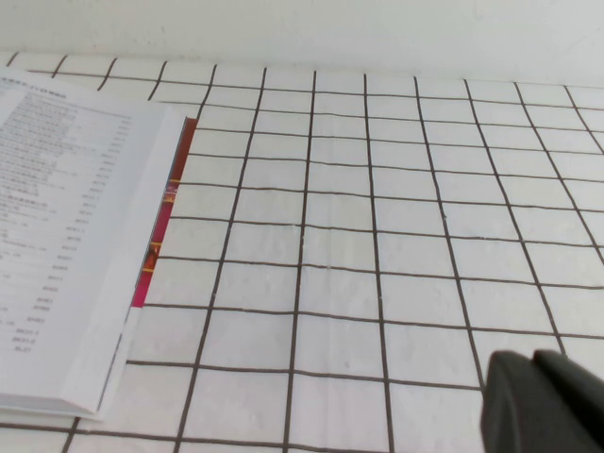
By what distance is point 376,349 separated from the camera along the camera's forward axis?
30.7cm

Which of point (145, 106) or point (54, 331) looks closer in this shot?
point (54, 331)

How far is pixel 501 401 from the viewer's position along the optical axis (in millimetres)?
106

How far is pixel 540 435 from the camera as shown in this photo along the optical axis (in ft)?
0.271

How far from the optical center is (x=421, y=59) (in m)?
0.534

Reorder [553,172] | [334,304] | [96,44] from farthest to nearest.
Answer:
[96,44]
[553,172]
[334,304]

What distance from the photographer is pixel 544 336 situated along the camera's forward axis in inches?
12.71

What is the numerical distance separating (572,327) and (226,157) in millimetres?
258

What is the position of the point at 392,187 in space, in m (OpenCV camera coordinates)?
(0.067, -0.037, 0.415)

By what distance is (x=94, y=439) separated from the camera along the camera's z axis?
0.260 metres

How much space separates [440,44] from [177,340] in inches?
14.60

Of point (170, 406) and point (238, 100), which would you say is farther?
point (238, 100)

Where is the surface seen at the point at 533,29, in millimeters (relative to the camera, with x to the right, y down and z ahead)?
(207, -185, 512)

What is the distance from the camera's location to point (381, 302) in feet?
1.091

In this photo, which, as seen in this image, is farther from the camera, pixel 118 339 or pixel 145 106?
pixel 145 106

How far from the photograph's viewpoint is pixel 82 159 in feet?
1.337

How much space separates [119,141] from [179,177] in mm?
61

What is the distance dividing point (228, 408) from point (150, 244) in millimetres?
126

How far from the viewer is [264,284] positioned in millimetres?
337

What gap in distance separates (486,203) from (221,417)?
244 mm

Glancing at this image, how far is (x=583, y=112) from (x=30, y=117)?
1.521 feet

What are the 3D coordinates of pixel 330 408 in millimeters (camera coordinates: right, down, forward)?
(15, 82, 279)

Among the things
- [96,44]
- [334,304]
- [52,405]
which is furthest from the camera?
[96,44]
